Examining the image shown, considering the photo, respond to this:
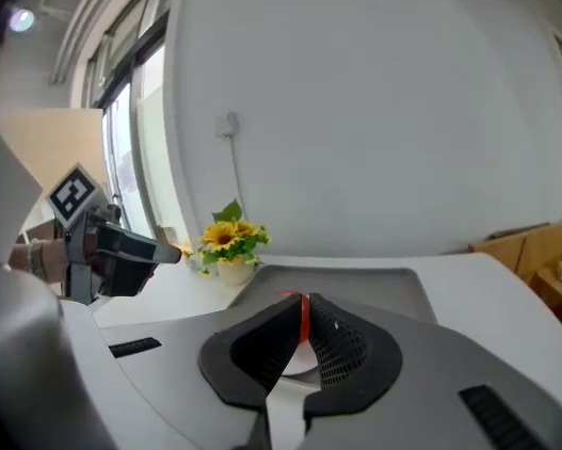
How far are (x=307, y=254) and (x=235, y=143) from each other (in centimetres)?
53.3

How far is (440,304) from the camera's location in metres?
0.21

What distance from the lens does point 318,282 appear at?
36.5 cm

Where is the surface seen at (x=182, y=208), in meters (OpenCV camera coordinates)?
(-0.505, -0.080, 0.777)

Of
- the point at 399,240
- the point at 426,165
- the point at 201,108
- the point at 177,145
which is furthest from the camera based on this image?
the point at 177,145

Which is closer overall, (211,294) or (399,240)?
(211,294)

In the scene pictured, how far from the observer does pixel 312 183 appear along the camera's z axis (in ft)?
1.80

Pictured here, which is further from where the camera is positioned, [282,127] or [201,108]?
[201,108]

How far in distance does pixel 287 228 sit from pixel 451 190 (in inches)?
25.60

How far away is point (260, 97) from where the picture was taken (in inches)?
19.51

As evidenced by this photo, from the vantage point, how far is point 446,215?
416 mm

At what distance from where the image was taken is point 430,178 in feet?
1.32

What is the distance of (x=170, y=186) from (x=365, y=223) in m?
1.46

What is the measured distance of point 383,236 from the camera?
0.53 m

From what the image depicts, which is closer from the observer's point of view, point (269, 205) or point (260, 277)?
point (260, 277)

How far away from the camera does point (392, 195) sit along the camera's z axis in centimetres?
46.9

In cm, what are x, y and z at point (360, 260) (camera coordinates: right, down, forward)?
(23.2, 10.8, 43.2)

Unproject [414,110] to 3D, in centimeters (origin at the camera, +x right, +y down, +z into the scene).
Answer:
(42.3, -37.6, 34.4)

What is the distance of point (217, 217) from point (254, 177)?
0.720 ft

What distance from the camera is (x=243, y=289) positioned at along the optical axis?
0.37 metres

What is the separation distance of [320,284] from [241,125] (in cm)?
61.0

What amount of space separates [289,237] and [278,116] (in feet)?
1.50

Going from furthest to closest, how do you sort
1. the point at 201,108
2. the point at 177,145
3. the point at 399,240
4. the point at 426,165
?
1. the point at 177,145
2. the point at 201,108
3. the point at 399,240
4. the point at 426,165
